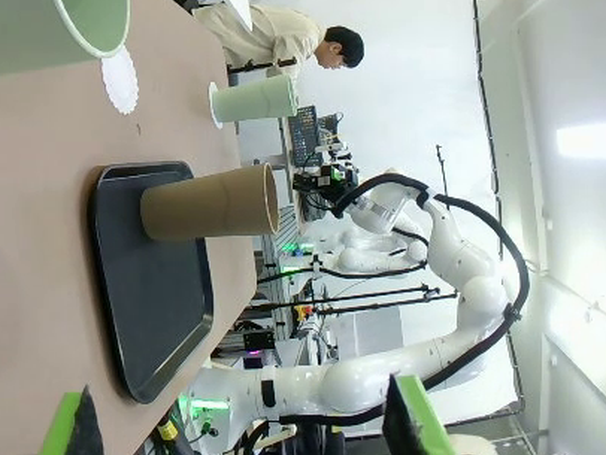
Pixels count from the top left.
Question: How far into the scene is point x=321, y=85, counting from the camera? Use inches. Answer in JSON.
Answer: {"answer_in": 140.5}

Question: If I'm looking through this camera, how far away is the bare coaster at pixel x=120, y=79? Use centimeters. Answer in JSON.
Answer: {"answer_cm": 61.2}

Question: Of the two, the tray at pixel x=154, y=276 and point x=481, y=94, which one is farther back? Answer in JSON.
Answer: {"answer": "point x=481, y=94"}

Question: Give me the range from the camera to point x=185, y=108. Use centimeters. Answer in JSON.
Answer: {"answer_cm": 87.6}

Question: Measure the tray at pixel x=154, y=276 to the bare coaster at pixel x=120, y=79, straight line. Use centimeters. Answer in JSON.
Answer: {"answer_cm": 24.7}

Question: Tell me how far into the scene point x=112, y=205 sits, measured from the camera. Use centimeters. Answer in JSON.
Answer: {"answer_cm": 55.2}

